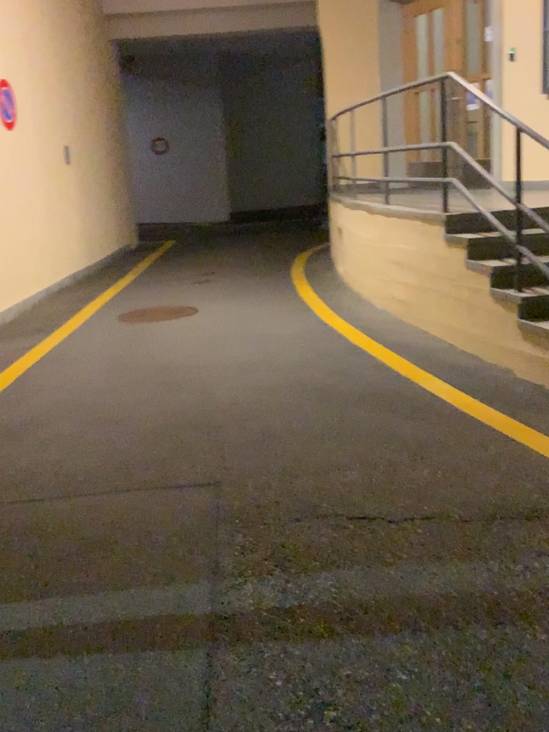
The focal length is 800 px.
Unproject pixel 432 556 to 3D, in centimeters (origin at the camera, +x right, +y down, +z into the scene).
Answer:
(56, 68, 286)

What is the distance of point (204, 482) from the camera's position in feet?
11.6

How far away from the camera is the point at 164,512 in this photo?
10.8 ft

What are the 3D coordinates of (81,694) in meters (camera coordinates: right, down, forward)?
(-0.54, 0.92, 2.31)

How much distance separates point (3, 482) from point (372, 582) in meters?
1.83

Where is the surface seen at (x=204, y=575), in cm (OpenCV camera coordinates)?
(-24, 73, 283)

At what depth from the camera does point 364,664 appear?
2.33 meters

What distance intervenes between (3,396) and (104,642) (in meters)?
2.71

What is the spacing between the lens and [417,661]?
2332 mm

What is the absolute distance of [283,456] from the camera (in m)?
3.77

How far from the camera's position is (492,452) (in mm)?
3662

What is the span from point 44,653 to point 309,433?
1.86 metres

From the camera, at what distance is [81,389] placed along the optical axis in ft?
16.3

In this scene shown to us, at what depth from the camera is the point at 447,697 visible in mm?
2179

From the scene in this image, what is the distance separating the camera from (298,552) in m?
2.93
